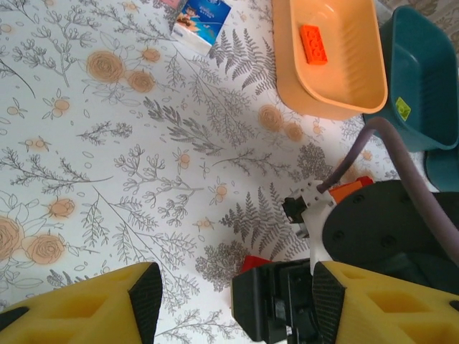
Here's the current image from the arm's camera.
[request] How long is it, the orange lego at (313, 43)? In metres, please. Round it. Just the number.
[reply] 0.07
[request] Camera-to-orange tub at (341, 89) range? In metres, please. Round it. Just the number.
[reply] 0.46
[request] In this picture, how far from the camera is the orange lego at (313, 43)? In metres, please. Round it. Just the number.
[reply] 0.43
